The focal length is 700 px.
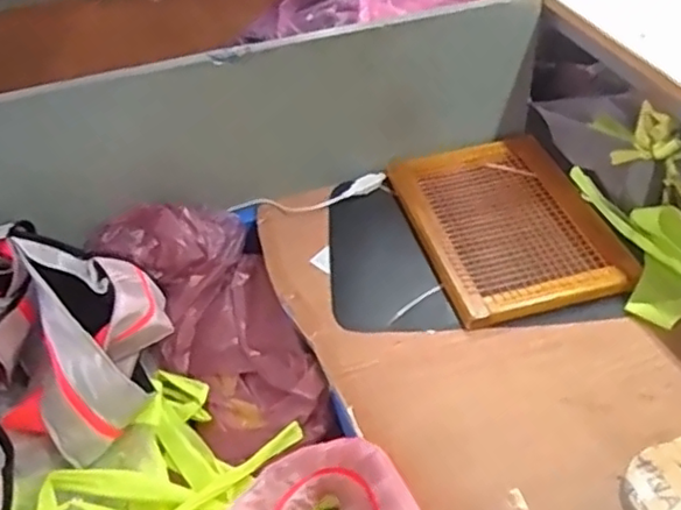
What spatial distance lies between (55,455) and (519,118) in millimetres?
814

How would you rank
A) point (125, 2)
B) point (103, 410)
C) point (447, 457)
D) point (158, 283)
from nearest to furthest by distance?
1. point (447, 457)
2. point (103, 410)
3. point (158, 283)
4. point (125, 2)

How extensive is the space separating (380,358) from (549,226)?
312mm

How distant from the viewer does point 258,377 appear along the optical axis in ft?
2.916

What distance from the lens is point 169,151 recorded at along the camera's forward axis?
3.171 feet

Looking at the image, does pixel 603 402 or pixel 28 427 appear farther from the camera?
pixel 28 427

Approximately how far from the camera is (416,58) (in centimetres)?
100.4

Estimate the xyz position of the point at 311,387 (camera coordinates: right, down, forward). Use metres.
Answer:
(-0.034, 0.157, 0.837)

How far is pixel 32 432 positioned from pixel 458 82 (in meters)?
0.750

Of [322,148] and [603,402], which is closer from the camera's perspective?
[603,402]

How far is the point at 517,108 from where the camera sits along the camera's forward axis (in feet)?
3.571

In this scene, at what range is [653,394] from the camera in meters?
0.767

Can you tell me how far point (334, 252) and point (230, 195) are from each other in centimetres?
21.5

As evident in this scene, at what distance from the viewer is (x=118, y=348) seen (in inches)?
34.87

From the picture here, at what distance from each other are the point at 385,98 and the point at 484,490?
0.582 metres

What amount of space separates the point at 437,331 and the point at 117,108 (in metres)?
0.489

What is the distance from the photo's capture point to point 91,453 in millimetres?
839

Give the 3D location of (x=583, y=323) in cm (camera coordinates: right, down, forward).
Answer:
(29.1, 8.2, 84.3)

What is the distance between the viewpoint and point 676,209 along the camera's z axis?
0.890m

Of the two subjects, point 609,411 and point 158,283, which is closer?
point 609,411

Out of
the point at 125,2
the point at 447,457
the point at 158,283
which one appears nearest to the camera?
the point at 447,457

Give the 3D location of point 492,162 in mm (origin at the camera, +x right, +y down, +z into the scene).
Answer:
(227, -138, 1049)

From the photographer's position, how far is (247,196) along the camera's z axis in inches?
42.37
